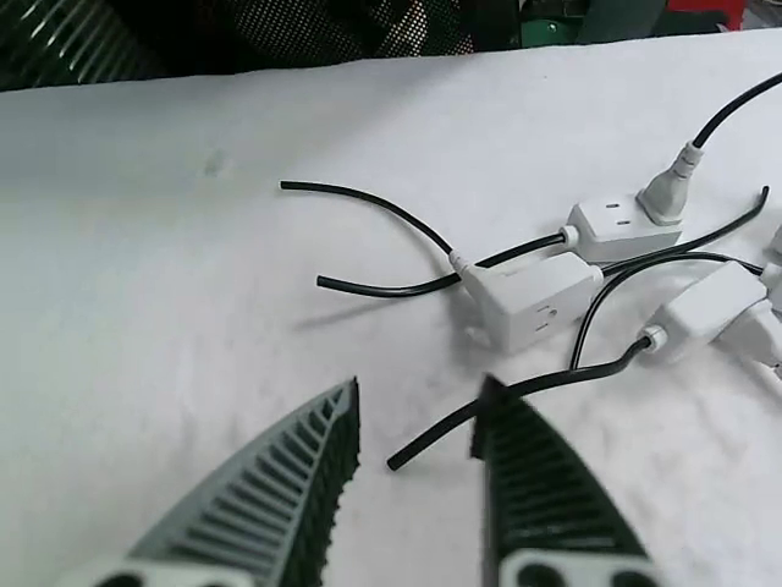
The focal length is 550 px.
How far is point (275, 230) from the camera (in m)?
0.319
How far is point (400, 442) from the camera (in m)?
0.228
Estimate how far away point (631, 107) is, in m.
0.359
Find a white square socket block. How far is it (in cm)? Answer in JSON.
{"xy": [615, 229], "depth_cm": 26.1}
